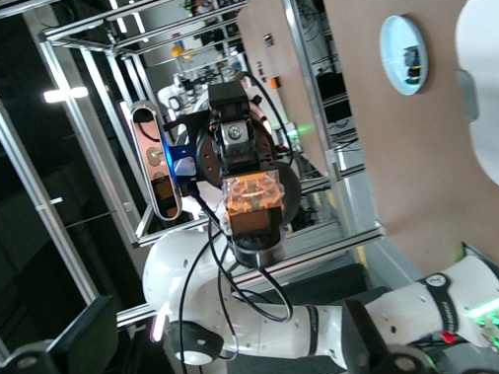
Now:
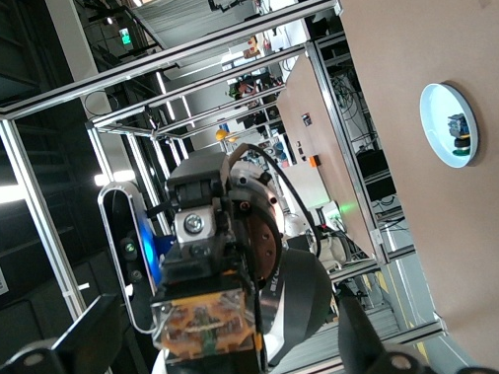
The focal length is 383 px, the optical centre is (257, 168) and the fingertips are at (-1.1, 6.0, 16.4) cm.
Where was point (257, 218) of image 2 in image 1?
[258, 131]
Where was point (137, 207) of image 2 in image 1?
[159, 122]
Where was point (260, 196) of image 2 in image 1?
[255, 115]
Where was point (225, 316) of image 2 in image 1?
[266, 187]
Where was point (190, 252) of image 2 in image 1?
[237, 150]
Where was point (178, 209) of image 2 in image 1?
[219, 123]
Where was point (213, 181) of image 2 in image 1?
[243, 103]
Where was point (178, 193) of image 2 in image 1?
[218, 111]
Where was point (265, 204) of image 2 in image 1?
[260, 121]
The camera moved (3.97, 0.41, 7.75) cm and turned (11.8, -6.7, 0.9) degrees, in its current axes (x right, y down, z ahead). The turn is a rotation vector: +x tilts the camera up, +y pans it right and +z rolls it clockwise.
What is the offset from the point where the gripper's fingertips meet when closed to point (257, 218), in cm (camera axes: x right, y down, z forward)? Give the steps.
Match in image 1: (258, 131)
Lens distortion: small
Corrected for the turn = (258, 131) rotated by (-11.8, 6.7, -0.9) degrees = (303, 210)
Shift in x = 303 - 257 = 46 px
Pixels from centre = 303 - 257 = 46 px
Depth = (focal length × move right - pixels from centre × move ahead) / shift = (383 × 3.97 - 46 × 7.75) / 46 = (1520.51 - 356.5) / 46 = 1164.01 / 46 = 25.3 cm
Right of the camera = (x - centre x) × depth / focal length = (257 - 257) × 25.3 / 383 = 0.0 cm
Down from the camera = (y - centre y) × depth / focal length = (218 - 168) × 25.3 / 383 = 3.3 cm
Offset = (right, down, depth) - fingertips = (0.0, 3.3, 25.3) - (-1.1, 6.0, 16.4) = (1.1, -2.7, 8.9) cm
Would closing now pinch that exact spot? no
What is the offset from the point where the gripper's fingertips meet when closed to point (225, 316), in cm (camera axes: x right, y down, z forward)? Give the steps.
Match in image 1: (266, 187)
Lens distortion: small
Corrected for the turn = (266, 187) rotated by (-11.8, 6.7, -0.9) degrees = (313, 268)
Shift in x = 313 - 225 = 88 px
Pixels from centre = 313 - 257 = 56 px
Depth = (focal length × move right - pixels from centre × move ahead) / shift = (383 × 3.97 - 56 × 7.75) / 88 = (1520.51 - 434) / 88 = 1086.51 / 88 = 12.3 cm
Right of the camera = (x - centre x) × depth / focal length = (225 - 257) × 12.3 / 383 = -1.0 cm
Down from the camera = (y - centre y) × depth / focal length = (316 - 168) × 12.3 / 383 = 4.8 cm
Offset = (right, down, depth) - fingertips = (-1.0, 4.8, 12.3) - (-1.1, 6.0, 16.4) = (0.1, -1.2, -4.1) cm
Would closing now pinch that exact spot? maybe
